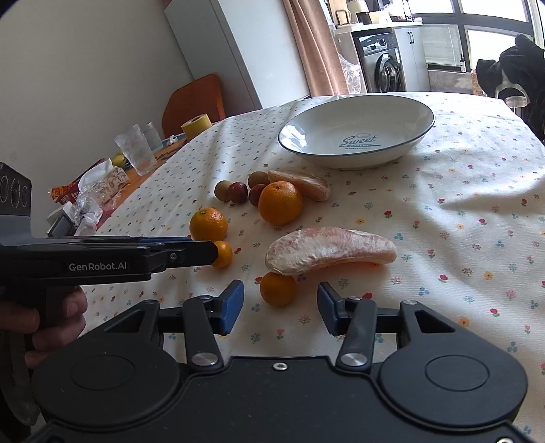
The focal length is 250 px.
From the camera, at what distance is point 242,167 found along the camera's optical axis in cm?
38.3

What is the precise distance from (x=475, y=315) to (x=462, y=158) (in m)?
0.20

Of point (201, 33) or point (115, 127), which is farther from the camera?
point (115, 127)

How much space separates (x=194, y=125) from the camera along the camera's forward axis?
2.050 feet

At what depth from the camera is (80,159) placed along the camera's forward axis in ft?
3.40

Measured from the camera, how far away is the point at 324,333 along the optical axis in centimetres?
15.1

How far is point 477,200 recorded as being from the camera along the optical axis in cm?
17.9

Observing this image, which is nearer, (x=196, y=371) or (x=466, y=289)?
(x=196, y=371)

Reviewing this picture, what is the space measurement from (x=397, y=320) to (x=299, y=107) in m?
0.51

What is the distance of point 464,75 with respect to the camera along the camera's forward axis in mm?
1732

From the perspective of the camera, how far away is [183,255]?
5.88 inches

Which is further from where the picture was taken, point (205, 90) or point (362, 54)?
point (362, 54)

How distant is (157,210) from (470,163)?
0.44 metres

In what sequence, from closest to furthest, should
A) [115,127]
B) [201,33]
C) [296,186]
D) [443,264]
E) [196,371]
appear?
1. [196,371]
2. [443,264]
3. [296,186]
4. [201,33]
5. [115,127]

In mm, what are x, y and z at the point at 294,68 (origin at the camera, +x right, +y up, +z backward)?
(73, 797, -1121)

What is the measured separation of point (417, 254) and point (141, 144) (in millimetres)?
632

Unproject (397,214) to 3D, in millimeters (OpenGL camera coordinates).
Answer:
(102, 9, -205)

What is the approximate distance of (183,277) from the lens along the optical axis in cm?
23.3

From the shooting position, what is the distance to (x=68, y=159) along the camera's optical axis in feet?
3.23

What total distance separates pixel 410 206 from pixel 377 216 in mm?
32

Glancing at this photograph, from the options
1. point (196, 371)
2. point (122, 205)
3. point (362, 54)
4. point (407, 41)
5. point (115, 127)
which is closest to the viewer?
point (196, 371)

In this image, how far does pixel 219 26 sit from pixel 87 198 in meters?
0.93

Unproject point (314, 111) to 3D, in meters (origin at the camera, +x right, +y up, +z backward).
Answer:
(0.055, 0.179, -0.373)
